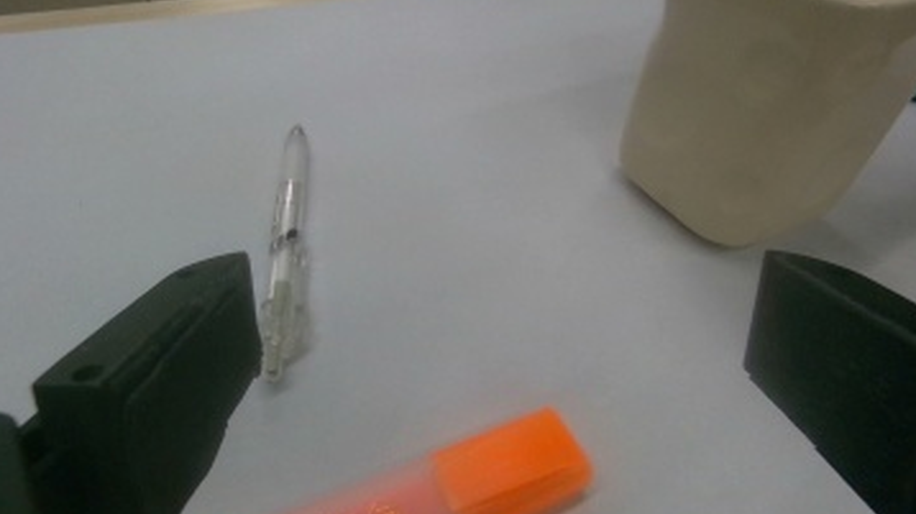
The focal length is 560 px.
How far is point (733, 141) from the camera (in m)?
0.206
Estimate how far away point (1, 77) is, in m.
0.306
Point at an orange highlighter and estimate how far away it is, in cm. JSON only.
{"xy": [482, 482], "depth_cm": 14.5}
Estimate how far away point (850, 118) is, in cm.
19.5
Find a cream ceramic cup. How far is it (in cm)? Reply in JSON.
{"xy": [773, 88], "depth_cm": 18.7}
